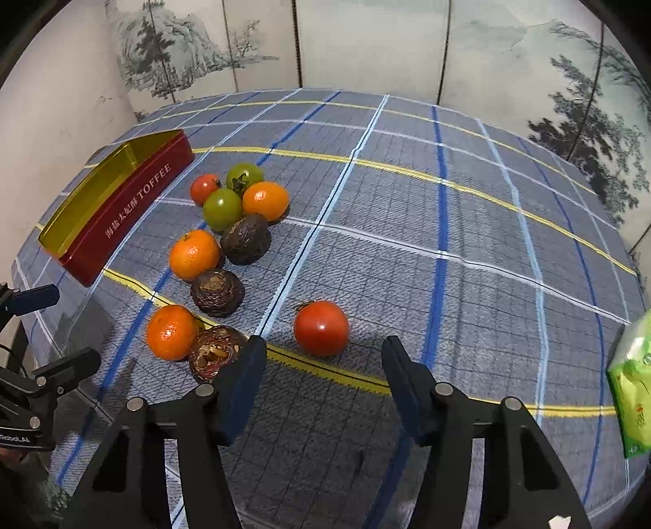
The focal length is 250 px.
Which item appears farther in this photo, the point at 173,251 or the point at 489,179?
the point at 489,179

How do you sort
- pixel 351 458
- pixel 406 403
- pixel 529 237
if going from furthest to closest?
1. pixel 529 237
2. pixel 351 458
3. pixel 406 403

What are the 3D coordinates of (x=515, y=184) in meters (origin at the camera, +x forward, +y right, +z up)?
(0.246, 0.258, 0.123)

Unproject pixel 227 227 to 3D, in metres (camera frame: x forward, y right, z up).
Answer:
(0.194, -0.080, 0.040)

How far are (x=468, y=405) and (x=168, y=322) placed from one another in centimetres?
15.6

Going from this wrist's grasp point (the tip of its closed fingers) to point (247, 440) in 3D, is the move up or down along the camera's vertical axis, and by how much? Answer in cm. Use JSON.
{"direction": "down", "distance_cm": 5.8}

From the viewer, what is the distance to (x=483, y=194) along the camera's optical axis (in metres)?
0.229

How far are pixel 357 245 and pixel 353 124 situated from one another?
0.247 m

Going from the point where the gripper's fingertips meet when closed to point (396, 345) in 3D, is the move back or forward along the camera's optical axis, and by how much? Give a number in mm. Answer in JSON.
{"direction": "back", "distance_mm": 29}

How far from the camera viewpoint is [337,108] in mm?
372

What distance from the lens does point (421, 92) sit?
0.620 meters

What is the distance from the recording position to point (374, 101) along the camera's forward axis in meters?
0.400

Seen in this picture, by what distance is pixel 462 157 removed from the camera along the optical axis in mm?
274

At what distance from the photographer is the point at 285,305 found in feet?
0.542

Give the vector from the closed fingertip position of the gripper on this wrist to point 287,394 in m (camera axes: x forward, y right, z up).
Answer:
(0.004, -0.022, -0.032)

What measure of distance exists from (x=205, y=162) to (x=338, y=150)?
7.01 inches

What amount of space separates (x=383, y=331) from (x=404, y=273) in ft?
0.157

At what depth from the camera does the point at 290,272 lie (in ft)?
0.590

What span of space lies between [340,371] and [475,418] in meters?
0.090

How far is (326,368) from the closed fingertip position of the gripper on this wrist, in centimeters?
2.1

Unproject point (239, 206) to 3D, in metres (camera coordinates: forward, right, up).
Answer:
(0.191, -0.069, 0.057)

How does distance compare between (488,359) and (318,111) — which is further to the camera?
(318,111)

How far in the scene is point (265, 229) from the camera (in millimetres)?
177

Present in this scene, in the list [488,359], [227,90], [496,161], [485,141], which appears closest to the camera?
[488,359]

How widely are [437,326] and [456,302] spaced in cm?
2.6

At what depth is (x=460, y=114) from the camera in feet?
1.277

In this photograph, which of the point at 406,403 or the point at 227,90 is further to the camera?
the point at 227,90
